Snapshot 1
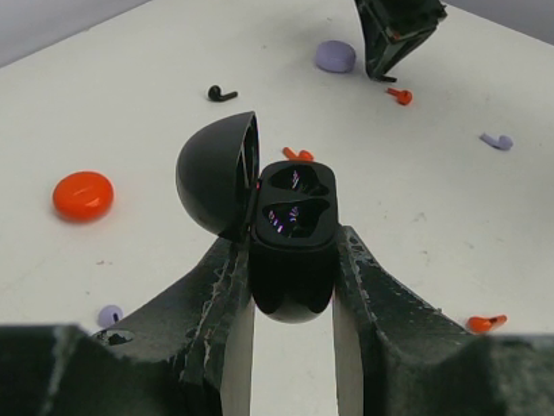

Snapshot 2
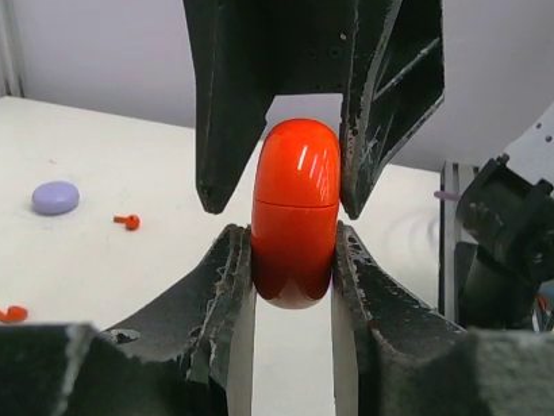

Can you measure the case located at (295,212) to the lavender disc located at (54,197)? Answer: roughly 54.2 cm
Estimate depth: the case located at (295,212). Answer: roughly 11.7 cm
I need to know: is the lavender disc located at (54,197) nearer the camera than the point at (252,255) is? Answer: no
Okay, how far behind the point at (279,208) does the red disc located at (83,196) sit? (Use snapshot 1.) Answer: roughly 31.7 cm
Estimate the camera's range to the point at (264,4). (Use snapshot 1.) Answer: roughly 71.7 cm
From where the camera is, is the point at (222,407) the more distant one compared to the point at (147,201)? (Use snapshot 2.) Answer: no
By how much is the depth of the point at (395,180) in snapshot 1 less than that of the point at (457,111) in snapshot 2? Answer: 22.9 cm
